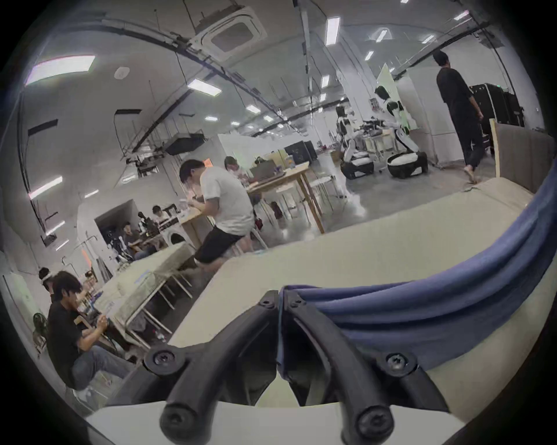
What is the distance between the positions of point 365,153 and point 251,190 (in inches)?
120.20

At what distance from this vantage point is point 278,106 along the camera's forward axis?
6.531 m

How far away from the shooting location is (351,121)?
2.629 m

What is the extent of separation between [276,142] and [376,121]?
604.6cm

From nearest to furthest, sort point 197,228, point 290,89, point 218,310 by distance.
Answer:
point 218,310, point 197,228, point 290,89

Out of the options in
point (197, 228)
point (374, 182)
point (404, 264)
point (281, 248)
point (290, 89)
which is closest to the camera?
point (404, 264)

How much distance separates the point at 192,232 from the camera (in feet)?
6.690

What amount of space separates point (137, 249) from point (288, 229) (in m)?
3.027

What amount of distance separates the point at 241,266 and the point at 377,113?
574.0cm

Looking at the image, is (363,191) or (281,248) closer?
(281,248)

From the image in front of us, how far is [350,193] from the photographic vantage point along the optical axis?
2.525m

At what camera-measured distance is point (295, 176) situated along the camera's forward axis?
57.87 inches

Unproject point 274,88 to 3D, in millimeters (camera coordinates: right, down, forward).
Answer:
(-214, -6134, 5895)

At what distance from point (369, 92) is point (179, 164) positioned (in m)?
7.918

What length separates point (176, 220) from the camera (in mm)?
2019

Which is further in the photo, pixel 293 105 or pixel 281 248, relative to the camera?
pixel 293 105

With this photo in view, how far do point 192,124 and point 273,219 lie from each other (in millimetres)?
6801

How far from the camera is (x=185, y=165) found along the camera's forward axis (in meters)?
1.255

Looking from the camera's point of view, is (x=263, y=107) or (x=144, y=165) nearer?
(x=144, y=165)

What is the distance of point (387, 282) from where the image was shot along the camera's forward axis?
0.403m

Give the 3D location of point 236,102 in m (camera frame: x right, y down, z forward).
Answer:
(-1.859, -5.278, 5.796)

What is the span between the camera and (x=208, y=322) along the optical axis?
1.776ft

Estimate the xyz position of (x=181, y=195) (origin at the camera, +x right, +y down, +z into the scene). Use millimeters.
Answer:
(-4273, -1218, 6405)
